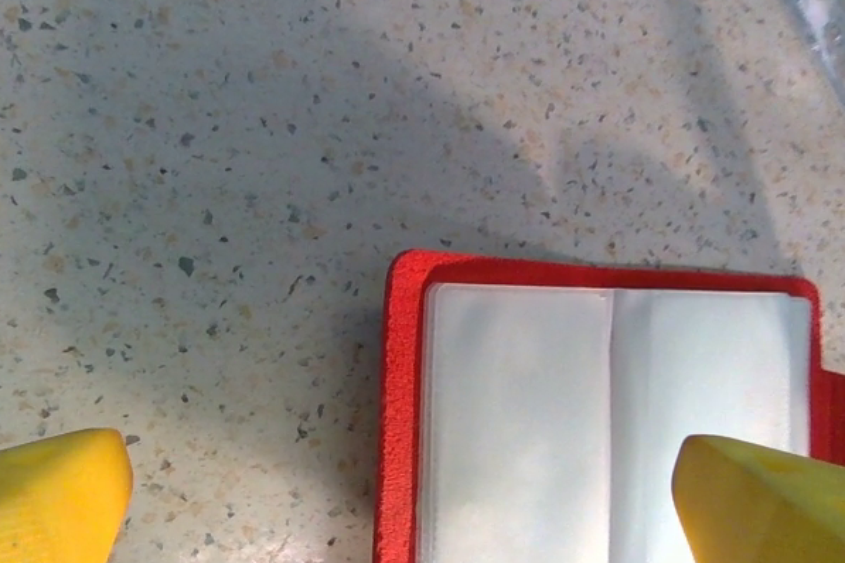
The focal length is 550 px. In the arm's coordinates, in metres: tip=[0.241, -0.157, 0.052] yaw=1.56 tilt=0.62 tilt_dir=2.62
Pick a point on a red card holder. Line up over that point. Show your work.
Red card holder: pixel (415, 269)
Spot straight below the gripper: (342, 410)
Gap right in the image ≈ 0.015 m
Gap up in the image ≈ 0.035 m
Image right, in the arm's axes = (cos(yaw), sin(yaw)) = (cos(1.56), sin(1.56)) = (0.011, 1.000)
Image up, in the arm's axes = (-sin(yaw), cos(yaw)) = (-1.000, 0.011)
Move = gap right × image right + gap up × image up = 0.015 × (0.011, 1.000) + 0.035 × (-1.000, 0.011) = (-0.035, 0.015) m
Goal = tip + move = (0.241, -0.157) + (-0.035, 0.015) = (0.206, -0.142) m
Length of the move = √((-0.035)² + 0.015²) = 0.038 m
Lined up before the move (within 0.02 m)? 0.038 ≥ 0.02, so no
